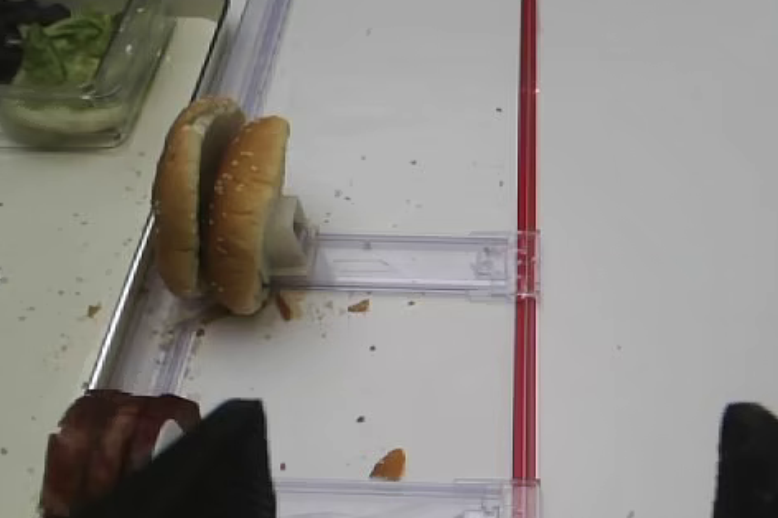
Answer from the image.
Query: Would the plain sesame bun located at [248, 190] be in the half of this photo touching the neighbouring image if the neighbour went on the right?
Result: no
Query: After the wrist spins the camera 180 degrees about its viewing axis, where does the plain sesame bun located at [248, 190] appear, left or right?
Result: right
Query: Is the unpatched bun located at [203, 129] neither right of the centre nor in the exact middle of the photo?
Result: yes
